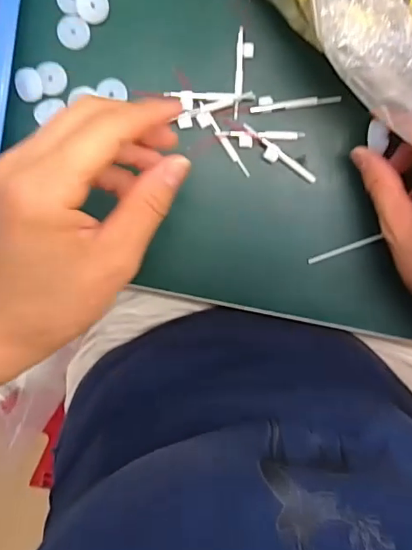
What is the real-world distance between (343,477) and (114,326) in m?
0.304

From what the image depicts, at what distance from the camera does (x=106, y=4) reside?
314 millimetres

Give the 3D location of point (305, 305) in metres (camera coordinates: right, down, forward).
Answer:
(0.065, 0.017, 0.346)

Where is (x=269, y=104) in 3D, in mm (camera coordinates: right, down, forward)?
(42, -114, 325)

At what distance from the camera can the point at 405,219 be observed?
29.6 cm

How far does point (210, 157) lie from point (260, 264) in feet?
0.256

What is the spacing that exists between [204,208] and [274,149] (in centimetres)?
6.0

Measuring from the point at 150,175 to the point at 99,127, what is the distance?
31 millimetres

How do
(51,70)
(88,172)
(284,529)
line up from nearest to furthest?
(88,172) → (284,529) → (51,70)

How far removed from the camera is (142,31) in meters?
0.330

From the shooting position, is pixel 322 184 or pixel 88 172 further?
pixel 322 184

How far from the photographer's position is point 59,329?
0.227 m

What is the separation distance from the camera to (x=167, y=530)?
9.57 inches

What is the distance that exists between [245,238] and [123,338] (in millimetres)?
226

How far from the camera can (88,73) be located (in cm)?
33.1

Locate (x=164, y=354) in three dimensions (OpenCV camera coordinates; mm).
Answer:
(-35, 62, 447)

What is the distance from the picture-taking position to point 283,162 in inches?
13.11

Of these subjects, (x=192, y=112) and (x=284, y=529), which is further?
(x=192, y=112)

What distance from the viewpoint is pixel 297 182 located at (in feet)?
1.105

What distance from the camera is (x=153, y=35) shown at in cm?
33.2

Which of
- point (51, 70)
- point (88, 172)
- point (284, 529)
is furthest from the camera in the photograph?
point (51, 70)

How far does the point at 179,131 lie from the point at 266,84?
6.6 centimetres
